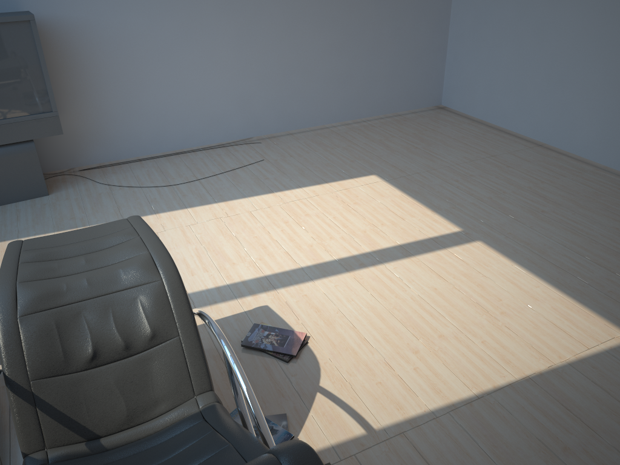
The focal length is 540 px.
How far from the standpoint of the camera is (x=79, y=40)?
4.68 meters

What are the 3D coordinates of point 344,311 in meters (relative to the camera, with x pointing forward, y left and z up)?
(3.15, -0.20, -0.46)

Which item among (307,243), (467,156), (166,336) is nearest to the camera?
(166,336)

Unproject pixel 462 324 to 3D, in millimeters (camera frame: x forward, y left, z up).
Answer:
(3022, -857, -520)

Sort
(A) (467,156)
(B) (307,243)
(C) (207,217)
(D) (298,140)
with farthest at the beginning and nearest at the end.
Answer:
(D) (298,140) > (A) (467,156) > (C) (207,217) > (B) (307,243)

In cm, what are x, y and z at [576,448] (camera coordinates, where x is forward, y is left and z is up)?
(228, -113, -92)

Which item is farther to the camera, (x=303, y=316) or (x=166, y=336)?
(x=303, y=316)

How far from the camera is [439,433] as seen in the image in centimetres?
237

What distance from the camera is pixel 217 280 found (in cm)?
346

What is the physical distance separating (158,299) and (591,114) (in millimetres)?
4428

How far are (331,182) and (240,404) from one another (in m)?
3.13

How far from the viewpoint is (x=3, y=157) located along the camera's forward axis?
14.3ft

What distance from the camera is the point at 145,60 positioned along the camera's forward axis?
4.99m

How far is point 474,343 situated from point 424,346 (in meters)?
0.27

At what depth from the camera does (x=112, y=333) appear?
2.12 meters

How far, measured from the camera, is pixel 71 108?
4886 millimetres

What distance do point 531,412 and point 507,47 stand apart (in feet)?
14.2

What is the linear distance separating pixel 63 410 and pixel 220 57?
4098 mm

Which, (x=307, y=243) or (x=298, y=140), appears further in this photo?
(x=298, y=140)

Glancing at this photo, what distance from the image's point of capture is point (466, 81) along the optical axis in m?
6.30

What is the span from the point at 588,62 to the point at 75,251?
4603 mm

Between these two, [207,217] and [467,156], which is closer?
[207,217]

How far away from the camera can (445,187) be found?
466 cm
